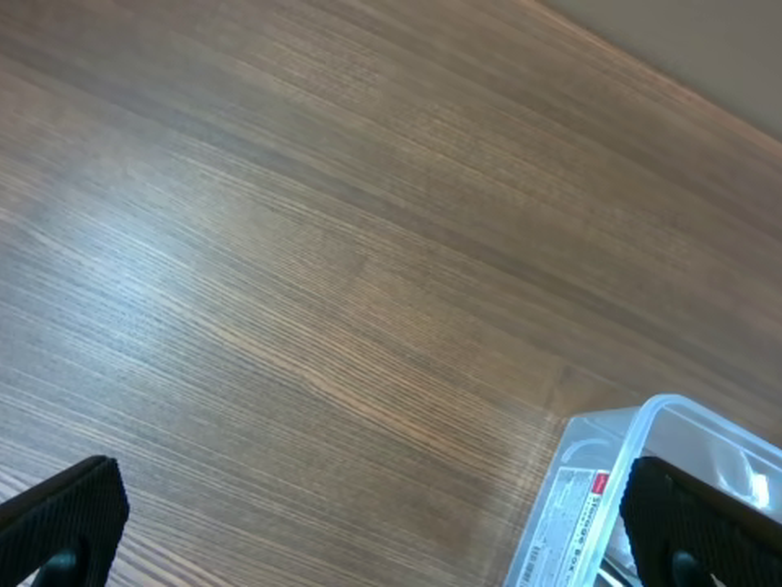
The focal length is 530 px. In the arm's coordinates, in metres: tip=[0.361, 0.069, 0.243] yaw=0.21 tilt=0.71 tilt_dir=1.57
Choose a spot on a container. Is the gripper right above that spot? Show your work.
Container: pixel (582, 535)
Spot straight below the gripper: (306, 441)
Offset right in the picture ≈ 0.144 m
Offset up in the picture ≈ -0.046 m
Picture right, in the arm's axes = (cos(yaw), sin(yaw)) = (cos(0.21), sin(0.21)) = (0.978, 0.208)
Picture up, in the arm's axes = (-sin(yaw), cos(yaw)) = (-0.208, 0.978)
Move = offset right * picture right + offset up * picture up = 0.144 * (0.978, 0.208) + (-0.046) * (-0.208, 0.978) = (0.150, -0.015) m
New position = tip + move = (0.361, 0.069) + (0.150, -0.015) = (0.511, 0.054) m
Length of the move = sqrt(0.150^2 + (-0.015)^2) = 0.151 m
Lined up (within 0.02 m)? 0.151 >= 0.02, so no
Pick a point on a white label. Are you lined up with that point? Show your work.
White label: pixel (575, 494)
Spot straight below the gripper: (306, 441)
Offset right in the picture ≈ 0.154 m
Offset up in the picture ≈ -0.028 m
Picture right, in the arm's axes = (cos(yaw), sin(yaw)) = (cos(0.21), sin(0.21)) = (0.978, 0.208)
Picture up, in the arm's axes = (-sin(yaw), cos(yaw)) = (-0.208, 0.978)
Move = offset right * picture right + offset up * picture up = 0.154 * (0.978, 0.208) + (-0.028) * (-0.208, 0.978) = (0.156, 0.005) m
New position = tip + move = (0.361, 0.069) + (0.156, 0.005) = (0.517, 0.074) m
Length of the move = sqrt(0.156^2 + 0.005^2) = 0.156 m
Lined up (within 0.02 m)? 0.156 >= 0.02, so no
